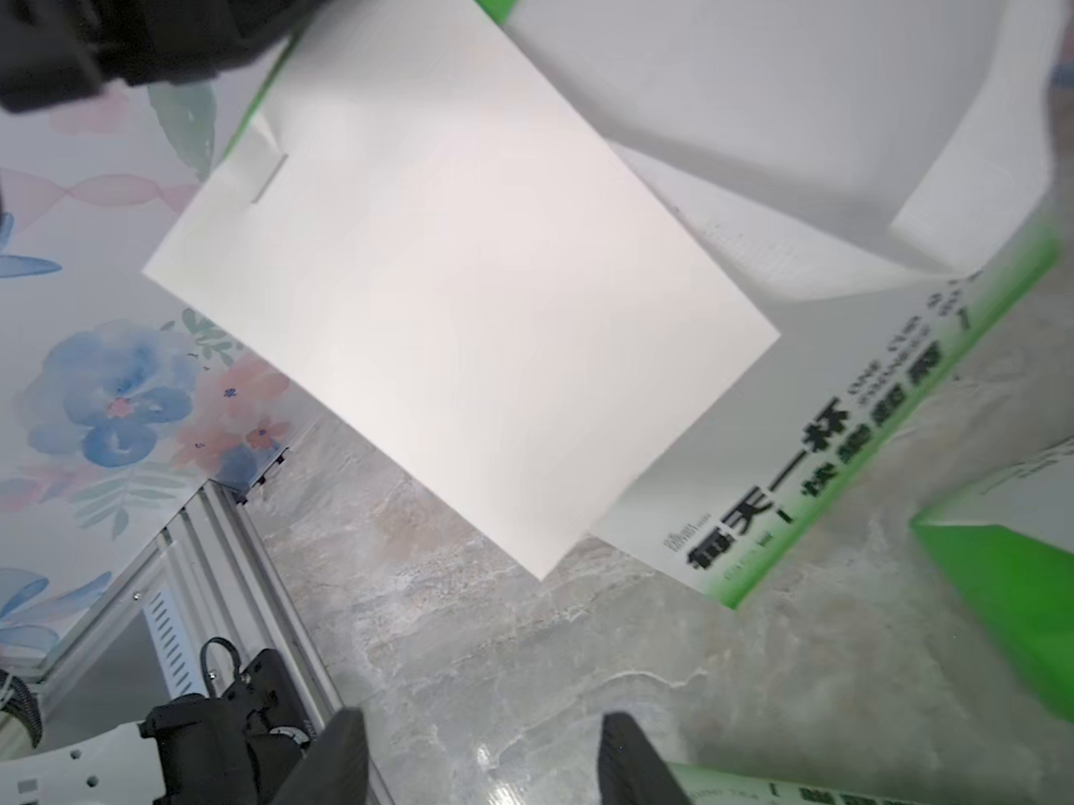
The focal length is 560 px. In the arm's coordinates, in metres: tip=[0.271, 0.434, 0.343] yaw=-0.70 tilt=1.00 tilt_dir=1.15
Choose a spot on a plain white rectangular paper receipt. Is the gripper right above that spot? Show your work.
Plain white rectangular paper receipt: at (458, 265)
Going straight down, the gripper lands at: (699, 733)
Gap right in the image ≈ -0.011 m
Gap up in the image ≈ 0.099 m
Image right, in the arm's axes = (cos(yaw), sin(yaw)) = (cos(-0.70), sin(-0.70)) = (0.765, -0.644)
Image up, in the arm's axes = (-sin(yaw), cos(yaw)) = (0.644, 0.765)
Move = gap right × image right + gap up × image up = -0.011 × (0.765, -0.644) + 0.099 × (0.644, 0.765) = (0.055, 0.083) m
Goal = tip + move = (0.271, 0.434) + (0.055, 0.083) = (0.326, 0.517) m
Length of the move = √(0.055² + 0.083²) = 0.100 m
Lined up (within 0.02 m)? 0.100 ≥ 0.02, so no
